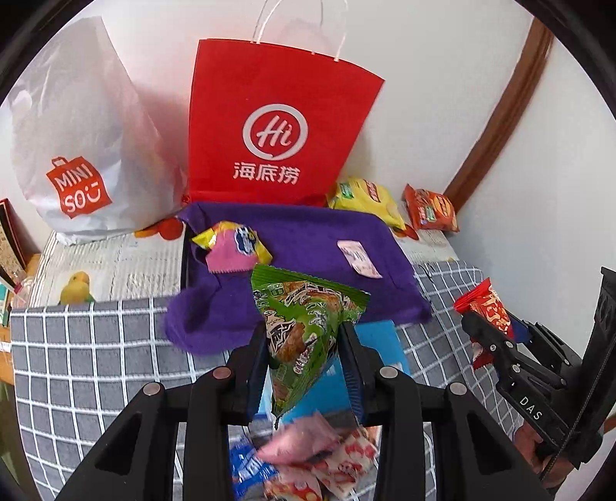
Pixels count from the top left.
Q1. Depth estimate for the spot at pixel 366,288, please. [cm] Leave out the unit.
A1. 35.0

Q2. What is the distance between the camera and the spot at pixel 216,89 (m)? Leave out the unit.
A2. 0.210

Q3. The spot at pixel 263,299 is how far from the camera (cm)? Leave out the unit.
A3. 12.2

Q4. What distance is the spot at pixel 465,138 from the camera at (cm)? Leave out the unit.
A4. 49.4

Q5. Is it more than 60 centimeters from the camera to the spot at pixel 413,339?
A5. nope

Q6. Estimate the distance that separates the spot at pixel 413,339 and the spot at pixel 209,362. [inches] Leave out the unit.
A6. 11.3

